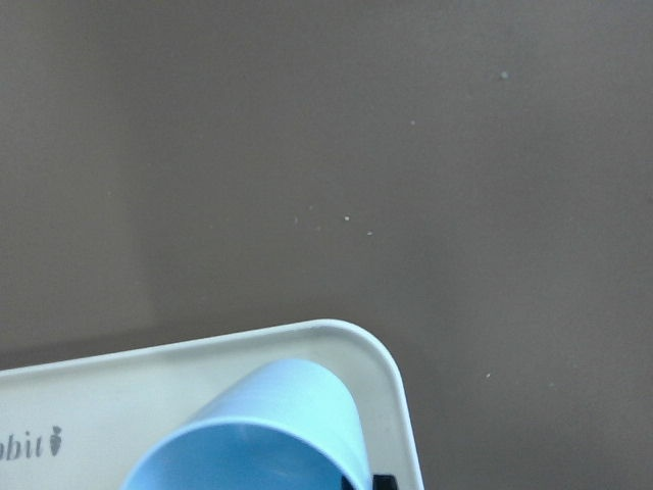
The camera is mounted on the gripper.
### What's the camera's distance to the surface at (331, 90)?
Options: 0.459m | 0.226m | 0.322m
0.226m

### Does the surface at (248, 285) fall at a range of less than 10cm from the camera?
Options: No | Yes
No

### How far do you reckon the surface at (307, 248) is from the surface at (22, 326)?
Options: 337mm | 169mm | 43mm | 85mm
169mm

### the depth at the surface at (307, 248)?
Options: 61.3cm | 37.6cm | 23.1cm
23.1cm

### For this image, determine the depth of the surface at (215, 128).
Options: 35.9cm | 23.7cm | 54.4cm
23.7cm

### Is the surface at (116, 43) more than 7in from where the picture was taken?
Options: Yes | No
Yes

